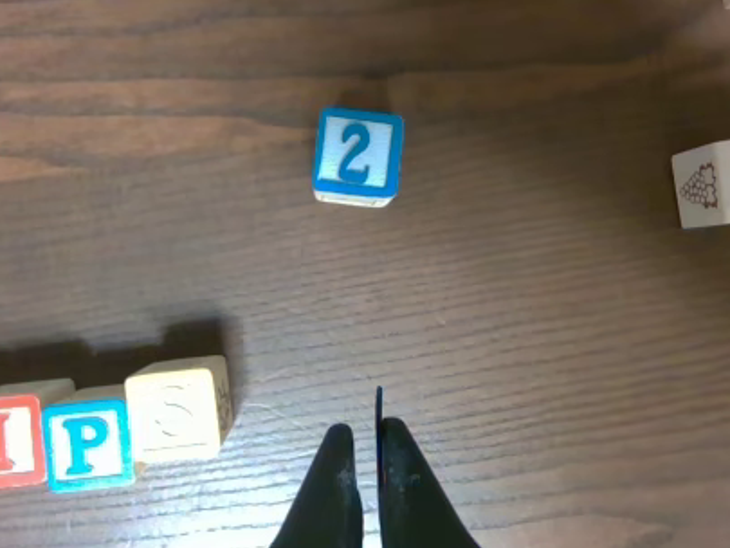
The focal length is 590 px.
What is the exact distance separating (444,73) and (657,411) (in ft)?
0.54

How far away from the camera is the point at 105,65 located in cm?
22.7

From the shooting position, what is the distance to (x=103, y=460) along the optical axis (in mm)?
198

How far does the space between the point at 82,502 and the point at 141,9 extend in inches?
7.73

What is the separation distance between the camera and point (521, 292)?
0.24 m

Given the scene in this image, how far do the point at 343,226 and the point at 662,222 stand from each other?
0.13 meters

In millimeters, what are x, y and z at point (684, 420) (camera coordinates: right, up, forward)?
(131, -60, 244)

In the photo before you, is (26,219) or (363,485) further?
(26,219)

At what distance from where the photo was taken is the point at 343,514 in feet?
0.22

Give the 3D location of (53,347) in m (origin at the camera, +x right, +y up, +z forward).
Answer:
(-0.122, -0.029, 0.227)

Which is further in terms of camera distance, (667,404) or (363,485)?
(667,404)

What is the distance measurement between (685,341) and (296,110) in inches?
7.30

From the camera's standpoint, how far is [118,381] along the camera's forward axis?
22.9 centimetres

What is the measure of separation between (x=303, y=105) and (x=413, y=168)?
51 millimetres

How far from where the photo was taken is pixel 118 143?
0.23m

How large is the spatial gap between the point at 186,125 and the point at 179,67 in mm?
23

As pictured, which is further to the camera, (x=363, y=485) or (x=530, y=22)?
(x=530, y=22)

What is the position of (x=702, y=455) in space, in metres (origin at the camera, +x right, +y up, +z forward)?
(0.139, -0.075, 0.244)

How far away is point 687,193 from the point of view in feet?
0.77

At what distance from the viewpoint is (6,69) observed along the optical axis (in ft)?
0.74

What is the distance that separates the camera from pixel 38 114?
226 mm
